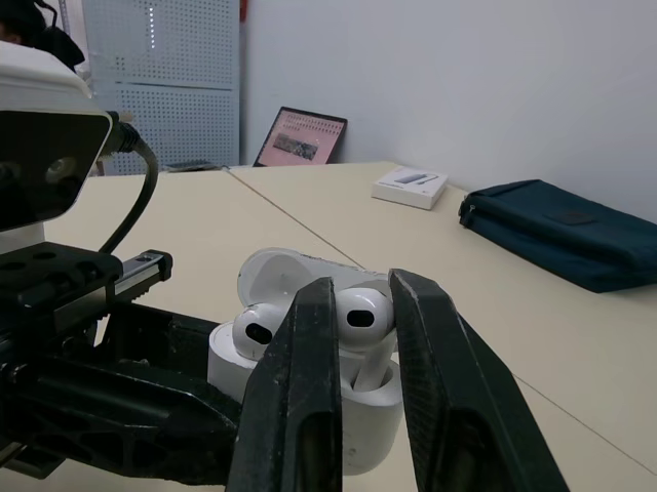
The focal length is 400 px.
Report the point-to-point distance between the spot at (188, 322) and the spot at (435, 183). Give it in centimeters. ~61.3 centimeters
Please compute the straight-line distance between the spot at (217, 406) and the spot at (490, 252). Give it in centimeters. ~48.2 centimeters
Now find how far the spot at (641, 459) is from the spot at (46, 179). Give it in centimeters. ~33.8 centimeters
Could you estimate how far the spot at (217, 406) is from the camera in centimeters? ~9.3 centimeters
